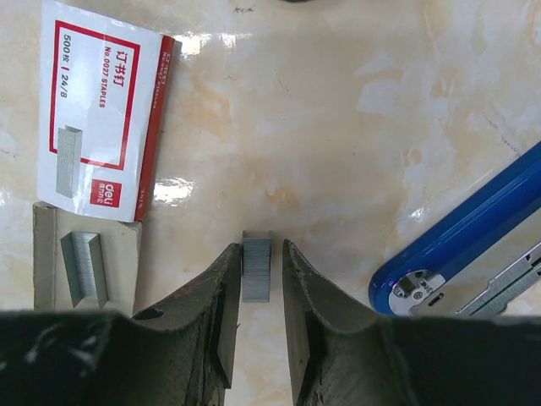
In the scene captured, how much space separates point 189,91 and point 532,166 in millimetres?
144

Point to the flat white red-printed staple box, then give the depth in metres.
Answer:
[97,111], 0.110 metres

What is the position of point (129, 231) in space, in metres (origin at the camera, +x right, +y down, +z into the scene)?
(-0.060, 0.011, 0.141)

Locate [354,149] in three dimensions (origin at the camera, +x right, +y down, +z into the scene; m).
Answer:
(0.035, -0.024, 0.138)

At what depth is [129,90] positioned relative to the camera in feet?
0.36

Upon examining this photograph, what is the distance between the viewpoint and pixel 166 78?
11.6 cm

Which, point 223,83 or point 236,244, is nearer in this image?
point 223,83

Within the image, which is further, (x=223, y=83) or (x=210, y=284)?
(x=223, y=83)

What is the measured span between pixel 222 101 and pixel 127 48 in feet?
0.12

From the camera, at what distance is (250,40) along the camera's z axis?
0.12 metres

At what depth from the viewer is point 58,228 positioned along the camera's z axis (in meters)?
0.14

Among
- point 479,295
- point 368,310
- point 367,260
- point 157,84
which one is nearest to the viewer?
point 368,310

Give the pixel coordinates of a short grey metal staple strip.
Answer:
(256, 274)

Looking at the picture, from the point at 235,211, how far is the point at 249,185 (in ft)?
0.04

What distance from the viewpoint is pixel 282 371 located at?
0.18 meters

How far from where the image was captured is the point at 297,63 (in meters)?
0.12

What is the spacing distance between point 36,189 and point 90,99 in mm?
43

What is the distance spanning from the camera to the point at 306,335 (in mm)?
68

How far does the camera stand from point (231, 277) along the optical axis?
0.347ft
